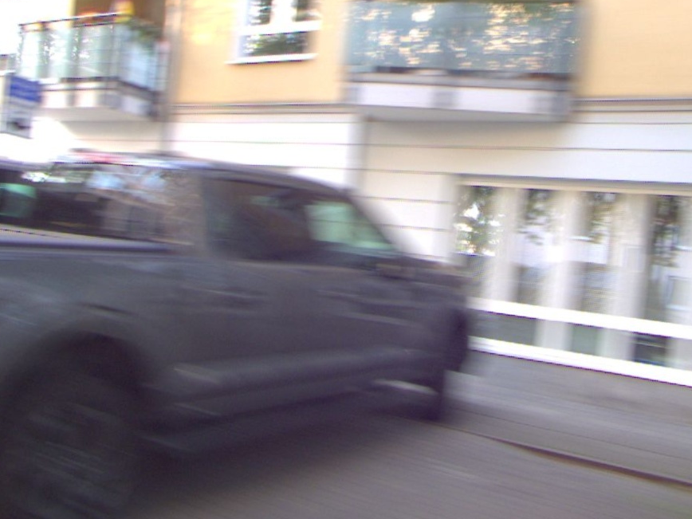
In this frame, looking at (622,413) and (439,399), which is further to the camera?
(622,413)

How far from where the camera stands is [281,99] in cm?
1127

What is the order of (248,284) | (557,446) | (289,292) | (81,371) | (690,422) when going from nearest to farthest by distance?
(81,371), (248,284), (289,292), (557,446), (690,422)

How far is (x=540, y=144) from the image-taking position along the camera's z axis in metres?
8.85

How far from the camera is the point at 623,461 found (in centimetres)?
591

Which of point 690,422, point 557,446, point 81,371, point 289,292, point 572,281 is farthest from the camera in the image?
point 572,281

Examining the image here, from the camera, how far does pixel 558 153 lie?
871 cm

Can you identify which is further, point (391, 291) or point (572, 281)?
point (572, 281)

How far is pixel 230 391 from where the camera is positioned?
467 centimetres

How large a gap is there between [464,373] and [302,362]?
271 centimetres

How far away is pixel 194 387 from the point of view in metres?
4.36

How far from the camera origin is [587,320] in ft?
28.0

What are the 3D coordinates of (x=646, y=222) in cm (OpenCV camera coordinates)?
(337, -40, 857)

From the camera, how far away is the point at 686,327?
788cm

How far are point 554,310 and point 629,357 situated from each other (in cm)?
98

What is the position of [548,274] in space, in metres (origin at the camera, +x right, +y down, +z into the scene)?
(2.40, 0.17, 9.11)

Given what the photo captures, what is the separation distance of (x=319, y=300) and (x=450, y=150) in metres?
4.80

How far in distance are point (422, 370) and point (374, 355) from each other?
71cm

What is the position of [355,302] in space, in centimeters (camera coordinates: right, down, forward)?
(7, 29, 554)

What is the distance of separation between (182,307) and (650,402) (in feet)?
18.0

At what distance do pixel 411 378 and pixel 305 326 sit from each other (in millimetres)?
1489

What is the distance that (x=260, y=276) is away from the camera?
480cm

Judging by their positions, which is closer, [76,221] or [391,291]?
[76,221]
